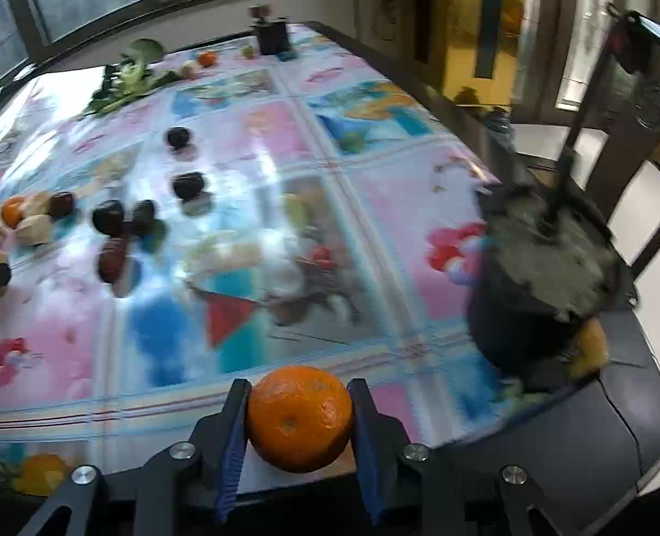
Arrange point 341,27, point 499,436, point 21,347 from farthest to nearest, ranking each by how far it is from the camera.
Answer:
point 341,27, point 21,347, point 499,436

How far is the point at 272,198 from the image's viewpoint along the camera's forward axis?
0.21m

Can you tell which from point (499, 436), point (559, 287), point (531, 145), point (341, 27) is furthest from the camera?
point (531, 145)

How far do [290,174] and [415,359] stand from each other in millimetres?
150

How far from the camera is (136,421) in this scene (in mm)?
123

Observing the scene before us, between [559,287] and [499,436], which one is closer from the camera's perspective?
[559,287]

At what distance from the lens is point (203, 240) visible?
191mm

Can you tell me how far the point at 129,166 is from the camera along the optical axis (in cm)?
26.4

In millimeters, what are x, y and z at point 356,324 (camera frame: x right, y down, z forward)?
(12, 26, 151)

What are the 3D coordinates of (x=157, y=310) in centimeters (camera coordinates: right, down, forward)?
(-9.2, 2.1, 16.1)

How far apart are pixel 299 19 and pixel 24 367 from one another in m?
1.50

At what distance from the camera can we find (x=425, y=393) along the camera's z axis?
0.425 ft

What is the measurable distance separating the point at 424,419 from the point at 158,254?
0.17 metres

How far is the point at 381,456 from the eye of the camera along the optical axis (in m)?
0.07

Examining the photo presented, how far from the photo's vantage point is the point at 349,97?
0.30 metres

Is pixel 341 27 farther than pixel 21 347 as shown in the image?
Yes

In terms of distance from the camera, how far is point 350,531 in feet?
0.31

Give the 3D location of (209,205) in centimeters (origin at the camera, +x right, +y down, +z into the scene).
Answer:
(-8.0, -4.4, 21.3)

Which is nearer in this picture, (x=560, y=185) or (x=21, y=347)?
(x=560, y=185)

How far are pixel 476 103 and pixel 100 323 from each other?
161.7cm

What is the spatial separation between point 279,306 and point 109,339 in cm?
9.8

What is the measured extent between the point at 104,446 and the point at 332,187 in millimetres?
199

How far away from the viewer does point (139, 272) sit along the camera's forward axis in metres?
0.18
